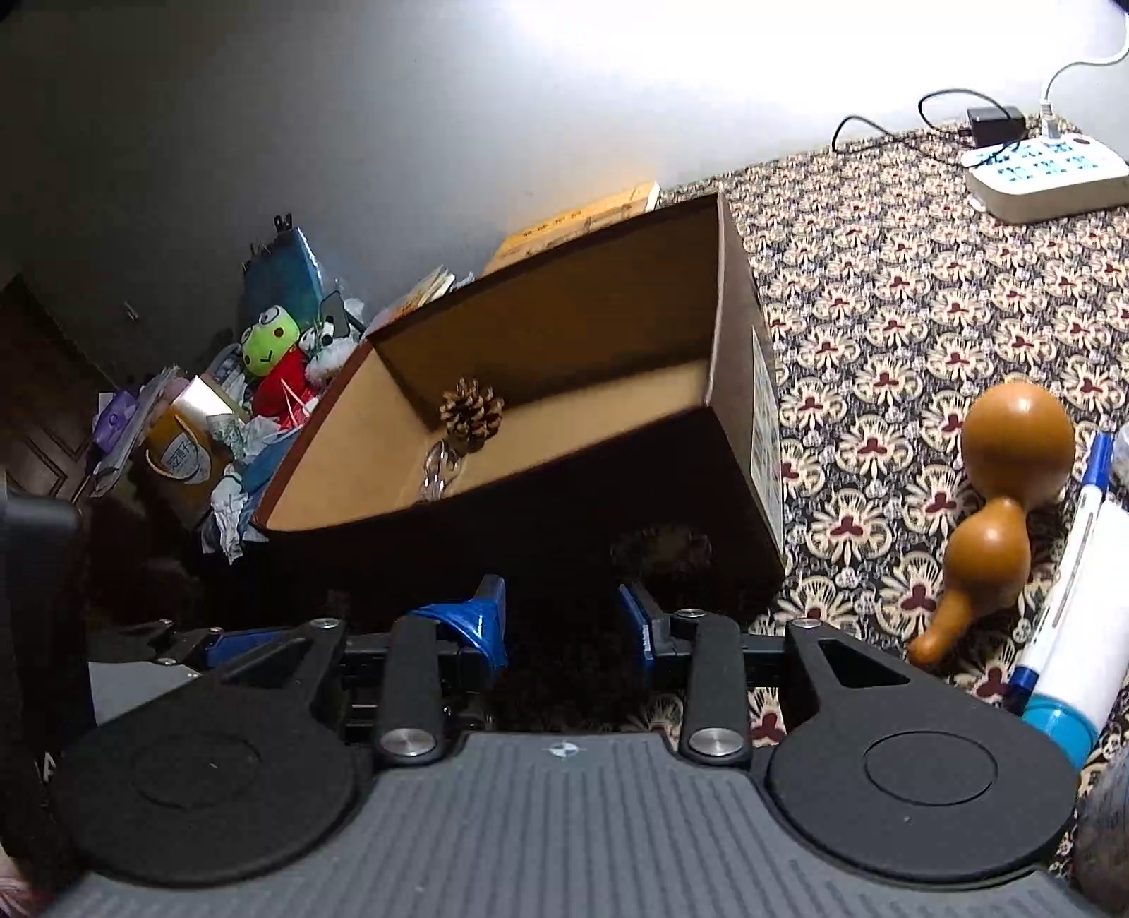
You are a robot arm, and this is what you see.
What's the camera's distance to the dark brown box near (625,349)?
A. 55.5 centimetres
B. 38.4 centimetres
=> B
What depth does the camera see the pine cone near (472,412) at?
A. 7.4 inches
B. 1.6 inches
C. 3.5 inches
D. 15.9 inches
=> D
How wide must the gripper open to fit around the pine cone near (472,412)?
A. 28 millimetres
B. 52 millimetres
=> B
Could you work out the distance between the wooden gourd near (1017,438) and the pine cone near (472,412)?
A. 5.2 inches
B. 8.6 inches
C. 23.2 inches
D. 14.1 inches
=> D
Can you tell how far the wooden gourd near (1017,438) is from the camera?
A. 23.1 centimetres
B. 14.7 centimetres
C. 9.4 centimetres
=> B
